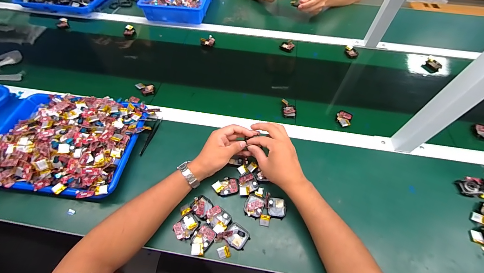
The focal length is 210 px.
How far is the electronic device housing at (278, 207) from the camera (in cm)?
45.0
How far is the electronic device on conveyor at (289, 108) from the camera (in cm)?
59.6
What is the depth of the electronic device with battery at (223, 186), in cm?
46.9
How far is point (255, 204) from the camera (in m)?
0.446
